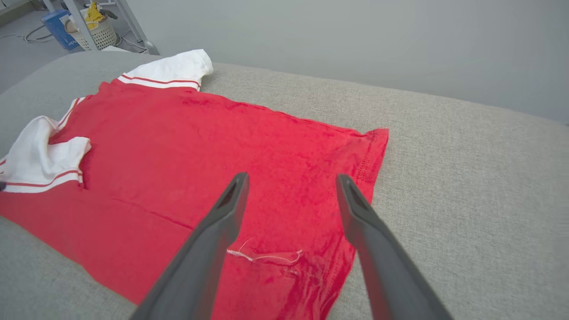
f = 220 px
Query: Could you check if the spot at pixel (x=438, y=133) is closer to the camera than 10 cm? Answer yes or no.
Result: no
Query: At what distance from the camera does the spot at pixel (x=54, y=130) appear? Roughly is fine.
Result: 30 cm
Query: The spot at pixel (x=122, y=174) vs the spot at pixel (x=427, y=37): is the first one nearer the camera? Answer yes or no.
Result: yes
Query: Length of the straight line joining the spot at pixel (x=438, y=133) and the spot at pixel (x=497, y=244)? Roughly is fine.
Result: 13 cm
Query: How far does the camera sit from the spot at pixel (x=498, y=212)? Roughly is fine.
Result: 20 cm
Query: How far away does the spot at pixel (x=497, y=244) sit from the point where this was shot? Roughly is fine.
Result: 18 cm
